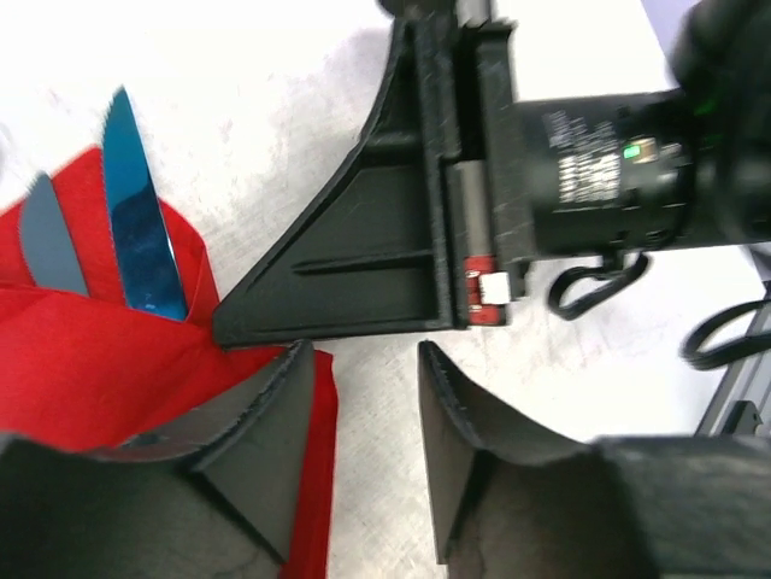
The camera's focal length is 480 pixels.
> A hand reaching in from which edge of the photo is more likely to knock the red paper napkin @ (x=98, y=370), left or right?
Left.
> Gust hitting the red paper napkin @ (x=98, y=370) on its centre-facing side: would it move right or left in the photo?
Left.
